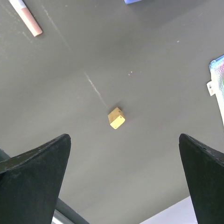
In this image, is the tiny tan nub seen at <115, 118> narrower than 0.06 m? Yes.
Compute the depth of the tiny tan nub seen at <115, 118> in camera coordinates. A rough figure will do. About 28 cm.
